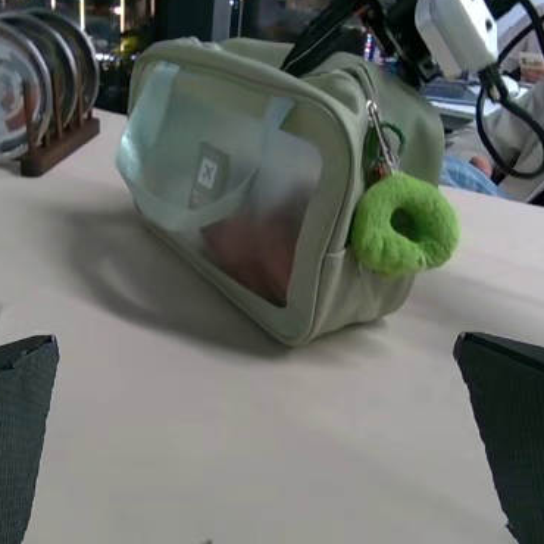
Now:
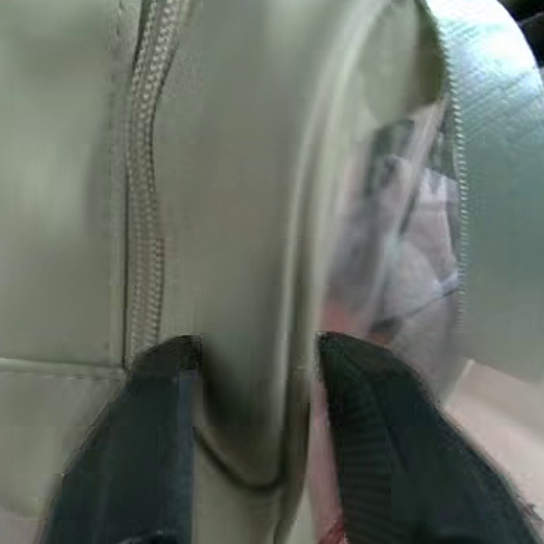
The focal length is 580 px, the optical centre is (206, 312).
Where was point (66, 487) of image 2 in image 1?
on the gripper
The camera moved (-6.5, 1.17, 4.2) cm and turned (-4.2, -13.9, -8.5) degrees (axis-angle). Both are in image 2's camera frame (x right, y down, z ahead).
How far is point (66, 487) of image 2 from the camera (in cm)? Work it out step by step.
Same point in image 1: it moves with the camera, so can't triangulate
Depth ≈ 6.5 cm
